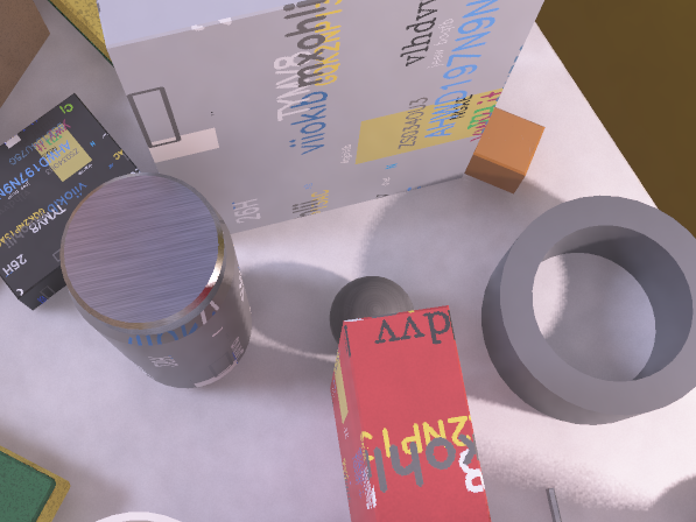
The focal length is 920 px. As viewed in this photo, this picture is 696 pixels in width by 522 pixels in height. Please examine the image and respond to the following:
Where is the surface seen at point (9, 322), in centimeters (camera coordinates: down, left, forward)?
(3.2, 17.6, 47.1)

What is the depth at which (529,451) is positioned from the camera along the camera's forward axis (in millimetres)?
466

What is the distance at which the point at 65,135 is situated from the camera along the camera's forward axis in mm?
471

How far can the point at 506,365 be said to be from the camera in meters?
0.455

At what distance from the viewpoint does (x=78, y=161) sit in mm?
467

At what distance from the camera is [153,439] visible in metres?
0.459

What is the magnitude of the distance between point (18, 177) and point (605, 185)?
0.313 metres

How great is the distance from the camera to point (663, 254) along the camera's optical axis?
0.452 m

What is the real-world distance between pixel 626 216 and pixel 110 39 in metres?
0.273

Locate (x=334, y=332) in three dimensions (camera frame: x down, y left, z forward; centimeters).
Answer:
(3.5, 0.7, 45.1)

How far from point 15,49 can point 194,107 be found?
0.671 ft

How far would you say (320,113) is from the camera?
371mm

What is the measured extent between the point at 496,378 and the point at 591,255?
0.280ft

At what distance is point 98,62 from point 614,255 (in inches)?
11.92

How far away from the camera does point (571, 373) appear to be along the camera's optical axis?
16.88 inches

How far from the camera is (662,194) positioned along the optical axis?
1010 mm

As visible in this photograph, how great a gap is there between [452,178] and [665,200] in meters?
0.588

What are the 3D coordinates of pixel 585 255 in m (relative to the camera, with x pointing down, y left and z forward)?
(-0.003, -0.127, 0.495)
